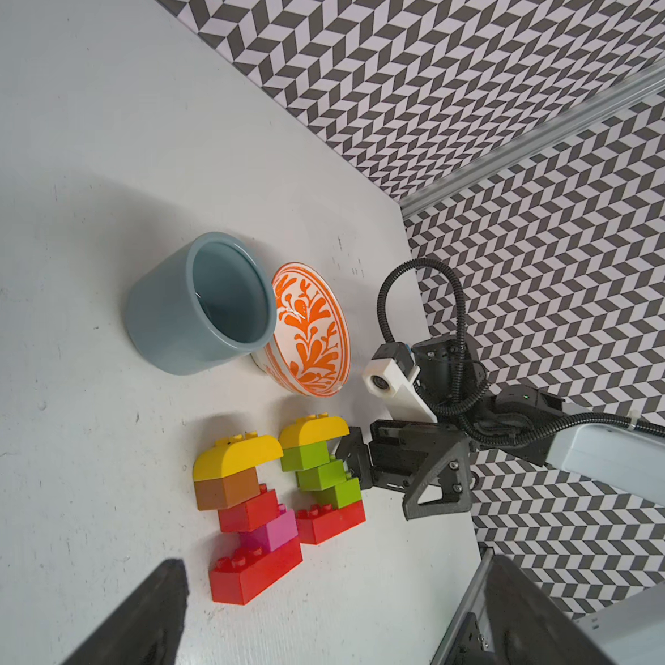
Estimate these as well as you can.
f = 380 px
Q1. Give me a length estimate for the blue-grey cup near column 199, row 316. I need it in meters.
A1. 0.102 meters

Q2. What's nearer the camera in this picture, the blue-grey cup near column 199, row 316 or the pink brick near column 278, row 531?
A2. the blue-grey cup

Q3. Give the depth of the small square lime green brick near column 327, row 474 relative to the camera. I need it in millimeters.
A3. 348 millimeters

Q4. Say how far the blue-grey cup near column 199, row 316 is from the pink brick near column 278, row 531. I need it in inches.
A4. 6.6 inches

